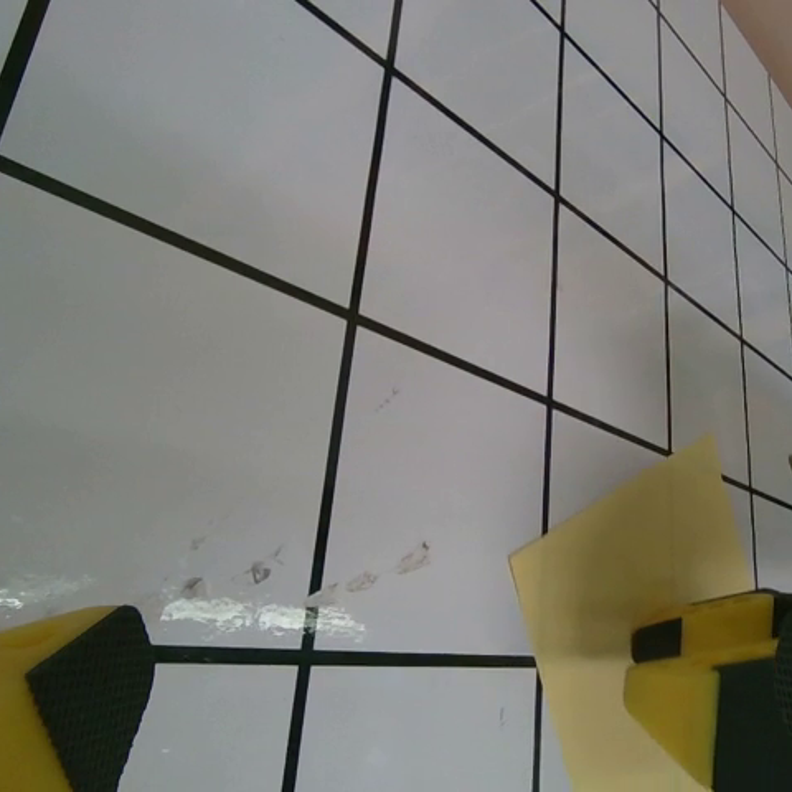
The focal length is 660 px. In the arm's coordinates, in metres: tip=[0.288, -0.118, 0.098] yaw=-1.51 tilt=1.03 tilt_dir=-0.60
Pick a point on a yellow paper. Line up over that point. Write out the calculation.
Yellow paper: at (652, 548)
Going straight down, the gripper lands at: (191, 616)
Gap right in the image ≈ 0.217 m
Gap up in the image ≈ 0.024 m
Image right, in the arm's axes = (cos(yaw), sin(yaw)) = (cos(-1.51), sin(-1.51)) = (0.061, -0.998)
Image up, in the arm's axes = (-sin(yaw), cos(yaw)) = (0.998, 0.061)
Move = gap right × image right + gap up × image up = 0.217 × (0.061, -0.998) + 0.024 × (0.998, 0.061) = (0.037, -0.215) m
New position = tip + move = (0.288, -0.118) + (0.037, -0.215) = (0.325, -0.333) m
Length of the move = √(0.037² + (-0.215)²) = 0.218 m
Lined up before the move (within 0.02 m)? 0.218 ≥ 0.02, so no
